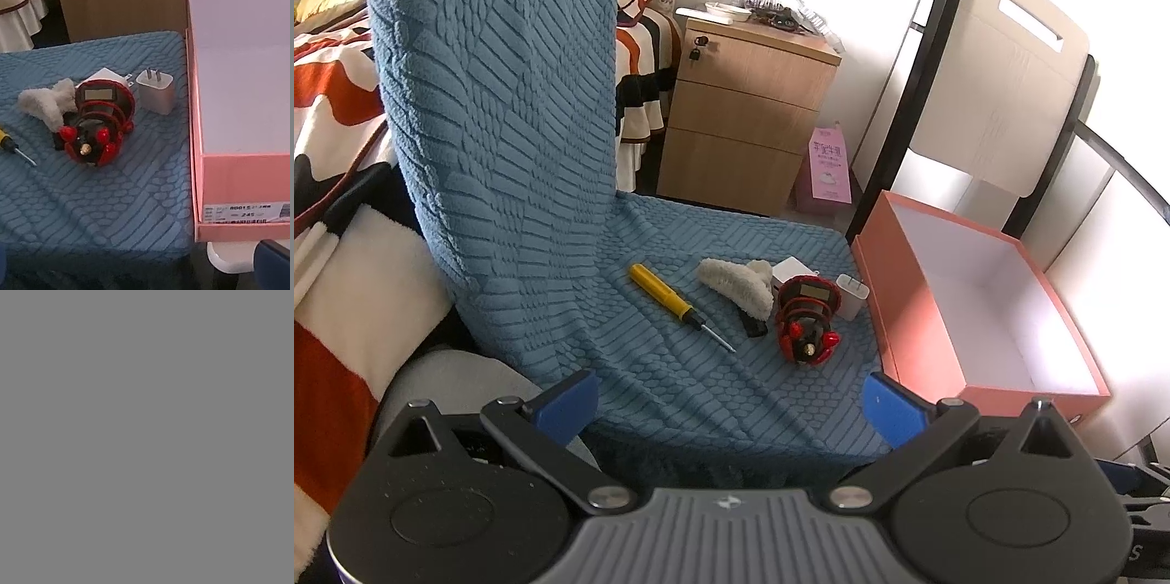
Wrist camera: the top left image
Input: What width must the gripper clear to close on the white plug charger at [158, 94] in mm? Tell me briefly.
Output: The white plug charger at [158, 94]: about 46 mm.
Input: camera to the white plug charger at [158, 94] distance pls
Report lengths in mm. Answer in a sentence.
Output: I'd estimate 448 mm.
